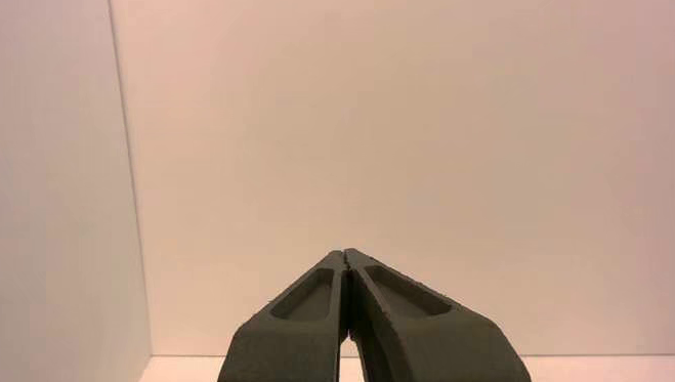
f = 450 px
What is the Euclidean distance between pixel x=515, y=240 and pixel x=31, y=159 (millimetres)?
Just about 590 mm.
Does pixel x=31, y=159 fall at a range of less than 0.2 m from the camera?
No
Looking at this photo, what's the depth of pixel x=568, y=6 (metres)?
Approximately 0.540 m.
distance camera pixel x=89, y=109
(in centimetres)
Maybe 49.3 cm.
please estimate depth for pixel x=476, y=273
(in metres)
0.641 m or so.
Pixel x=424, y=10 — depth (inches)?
About 21.2 in from the camera.
